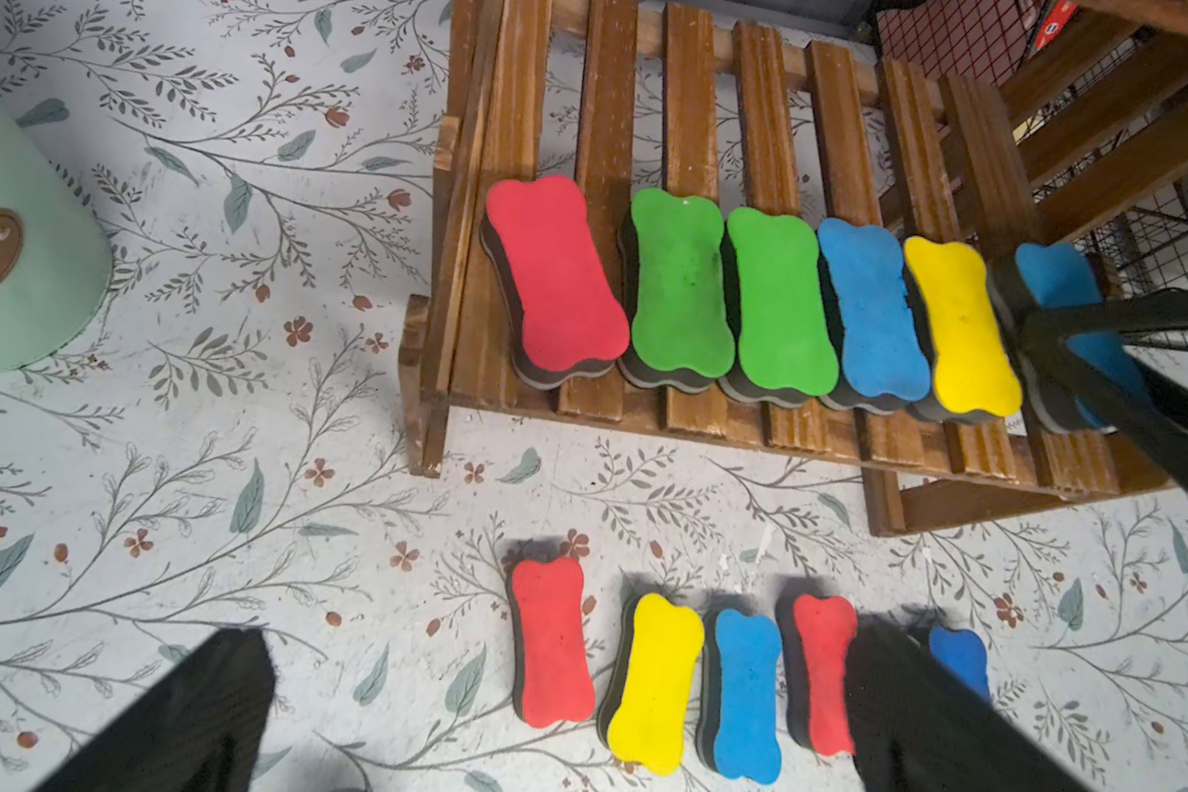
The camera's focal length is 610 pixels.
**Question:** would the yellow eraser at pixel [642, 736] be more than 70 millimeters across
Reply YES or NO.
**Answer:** NO

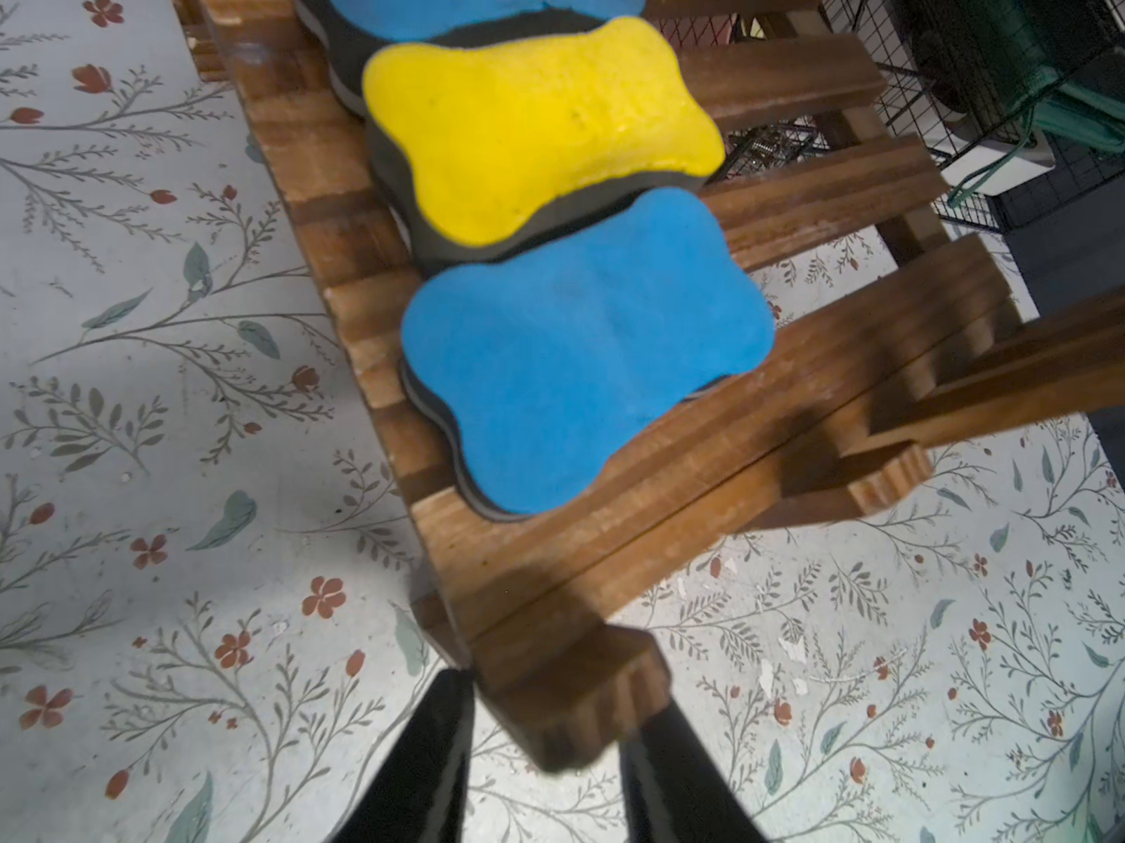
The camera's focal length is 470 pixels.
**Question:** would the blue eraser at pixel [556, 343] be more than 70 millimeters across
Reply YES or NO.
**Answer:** NO

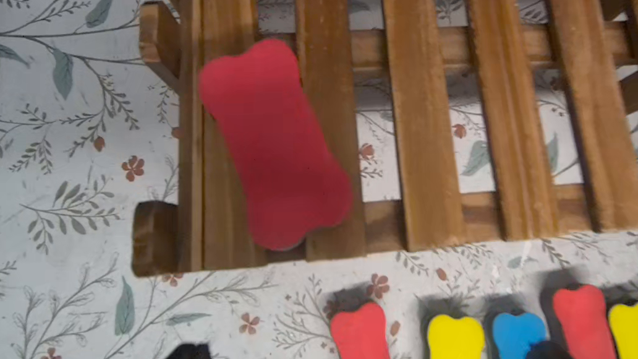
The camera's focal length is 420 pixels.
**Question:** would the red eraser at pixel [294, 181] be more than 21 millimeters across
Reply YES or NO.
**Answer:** YES

